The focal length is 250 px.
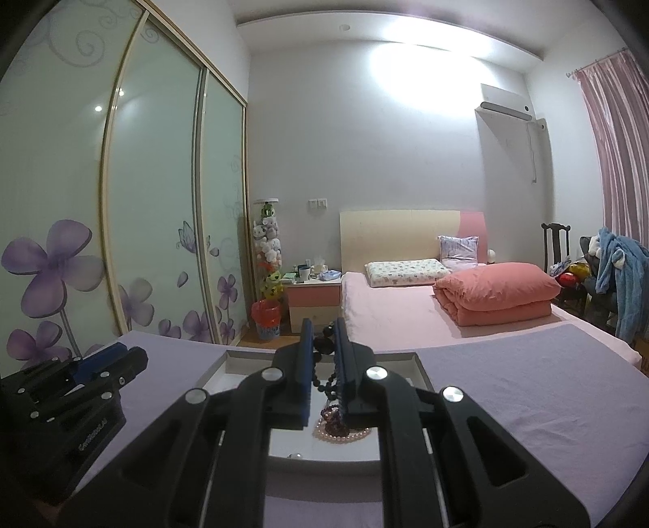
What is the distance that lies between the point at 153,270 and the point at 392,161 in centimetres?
209.5

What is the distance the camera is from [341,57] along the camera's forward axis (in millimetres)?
1956

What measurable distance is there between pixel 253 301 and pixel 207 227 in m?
0.992

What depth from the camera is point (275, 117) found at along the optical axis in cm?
213.0

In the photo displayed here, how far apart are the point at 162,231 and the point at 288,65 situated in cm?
220.6

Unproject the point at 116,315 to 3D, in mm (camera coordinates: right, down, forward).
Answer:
(-824, 200, 721)

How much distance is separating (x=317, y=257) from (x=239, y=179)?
40.49 inches

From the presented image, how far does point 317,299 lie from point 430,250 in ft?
3.661

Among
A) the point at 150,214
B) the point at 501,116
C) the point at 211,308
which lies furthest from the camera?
the point at 501,116

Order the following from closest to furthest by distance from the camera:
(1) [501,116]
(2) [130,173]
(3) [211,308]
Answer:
(2) [130,173]
(3) [211,308]
(1) [501,116]

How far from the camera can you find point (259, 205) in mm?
2208

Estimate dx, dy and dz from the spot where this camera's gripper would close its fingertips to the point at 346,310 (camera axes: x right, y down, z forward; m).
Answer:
(0.137, 0.238, 1.357)

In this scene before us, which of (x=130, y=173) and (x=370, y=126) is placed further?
(x=370, y=126)

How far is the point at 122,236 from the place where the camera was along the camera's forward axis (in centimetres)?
82.0

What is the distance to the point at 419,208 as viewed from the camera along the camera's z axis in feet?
7.102

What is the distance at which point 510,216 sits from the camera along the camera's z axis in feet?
6.805

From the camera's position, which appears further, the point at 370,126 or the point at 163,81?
the point at 370,126

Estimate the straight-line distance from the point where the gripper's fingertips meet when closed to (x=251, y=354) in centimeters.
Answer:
31.5

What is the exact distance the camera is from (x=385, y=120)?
205.8 cm

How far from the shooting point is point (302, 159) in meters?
2.186

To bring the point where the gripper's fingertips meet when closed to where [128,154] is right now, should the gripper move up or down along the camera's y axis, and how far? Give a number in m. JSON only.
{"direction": "up", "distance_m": 0.538}

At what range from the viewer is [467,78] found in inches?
73.10

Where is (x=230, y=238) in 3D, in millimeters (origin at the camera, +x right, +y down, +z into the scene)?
(-763, -219, 1941)

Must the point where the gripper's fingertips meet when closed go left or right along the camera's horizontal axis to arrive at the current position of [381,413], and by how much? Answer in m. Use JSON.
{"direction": "right", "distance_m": 0.017}

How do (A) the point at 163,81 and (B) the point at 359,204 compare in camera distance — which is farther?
(B) the point at 359,204

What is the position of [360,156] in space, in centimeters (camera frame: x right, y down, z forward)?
(34.0, -100.1, 214.0)

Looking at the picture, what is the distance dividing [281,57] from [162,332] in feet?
9.181
